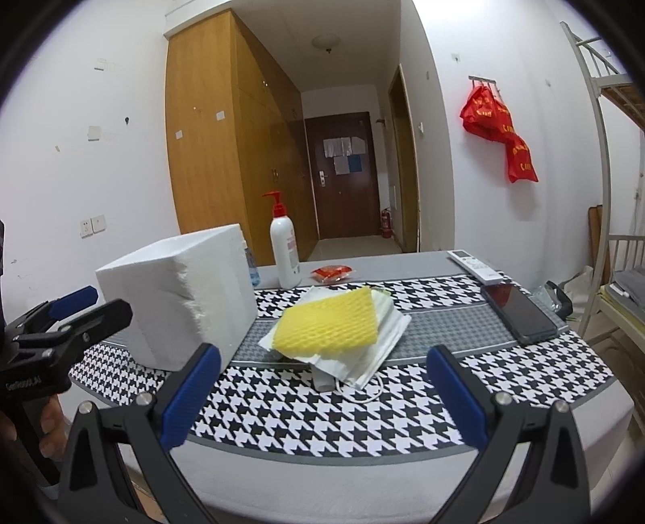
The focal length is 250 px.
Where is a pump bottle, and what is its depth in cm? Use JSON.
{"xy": [284, 250], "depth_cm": 48.2}
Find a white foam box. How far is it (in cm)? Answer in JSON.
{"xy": [182, 298], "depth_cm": 23.7}
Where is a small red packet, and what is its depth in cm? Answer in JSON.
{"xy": [333, 273], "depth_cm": 50.1}
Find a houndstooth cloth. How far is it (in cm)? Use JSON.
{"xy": [306, 411], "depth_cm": 22.0}
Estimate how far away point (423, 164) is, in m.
1.677
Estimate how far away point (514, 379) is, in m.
0.193
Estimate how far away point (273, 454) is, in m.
0.172
